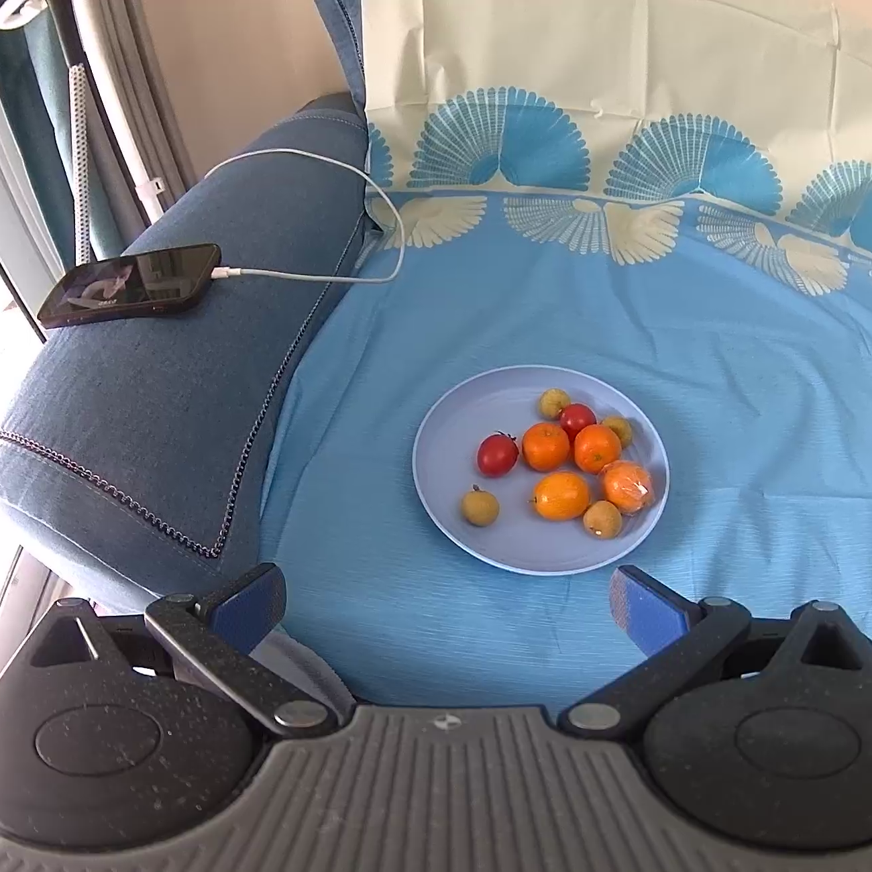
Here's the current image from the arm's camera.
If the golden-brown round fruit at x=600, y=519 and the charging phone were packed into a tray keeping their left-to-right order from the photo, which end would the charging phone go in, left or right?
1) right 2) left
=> 2) left
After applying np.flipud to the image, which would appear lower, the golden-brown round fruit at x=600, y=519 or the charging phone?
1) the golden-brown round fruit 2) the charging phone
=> 2) the charging phone
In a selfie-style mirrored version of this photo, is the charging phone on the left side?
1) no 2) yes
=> 1) no
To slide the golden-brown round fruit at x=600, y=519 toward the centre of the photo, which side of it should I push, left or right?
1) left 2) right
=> 2) right
